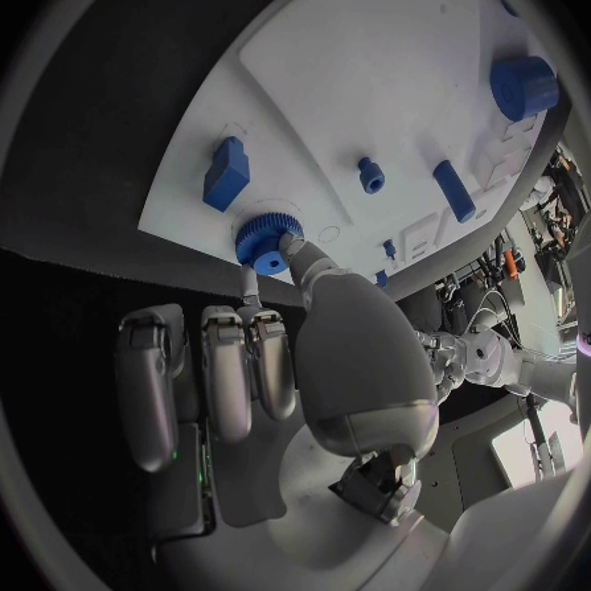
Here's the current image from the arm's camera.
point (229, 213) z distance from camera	114 mm
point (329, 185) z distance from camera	114 mm
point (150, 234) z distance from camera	104 mm
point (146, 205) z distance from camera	82 mm
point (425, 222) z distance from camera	177 mm
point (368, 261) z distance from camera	245 mm
